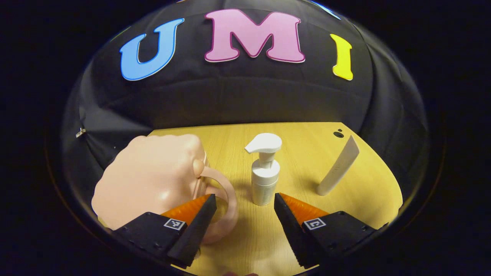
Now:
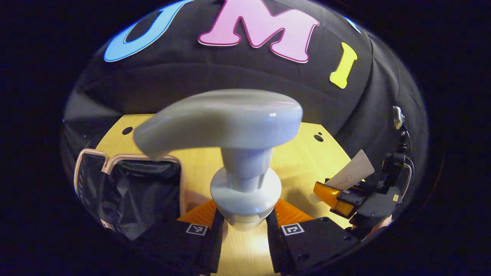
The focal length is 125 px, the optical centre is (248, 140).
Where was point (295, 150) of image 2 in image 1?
[315, 147]
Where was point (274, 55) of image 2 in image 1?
[273, 61]
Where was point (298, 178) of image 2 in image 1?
[316, 175]
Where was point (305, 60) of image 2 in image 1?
[302, 60]
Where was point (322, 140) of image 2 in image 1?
[342, 136]
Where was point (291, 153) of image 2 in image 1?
[311, 151]
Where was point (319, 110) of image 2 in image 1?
[335, 107]
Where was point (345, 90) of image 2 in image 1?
[354, 82]
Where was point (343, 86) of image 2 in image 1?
[350, 78]
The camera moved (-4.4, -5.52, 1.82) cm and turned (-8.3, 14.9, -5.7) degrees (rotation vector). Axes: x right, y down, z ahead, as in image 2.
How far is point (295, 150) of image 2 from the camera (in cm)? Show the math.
Match in image 1: (315, 147)
Lens distortion: too large to triangulate
Depth: about 43.7 cm
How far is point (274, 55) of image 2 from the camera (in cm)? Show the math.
Match in image 1: (273, 61)
Lens distortion: too large to triangulate
Depth: about 29.2 cm
